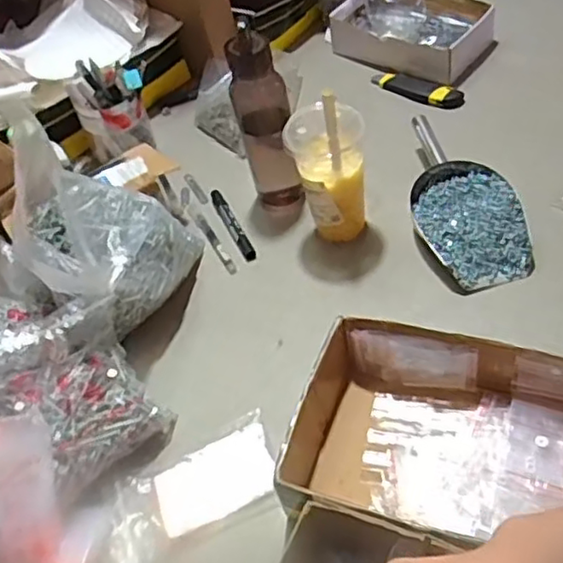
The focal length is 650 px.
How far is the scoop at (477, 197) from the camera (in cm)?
82.9
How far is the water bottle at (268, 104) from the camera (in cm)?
81.0
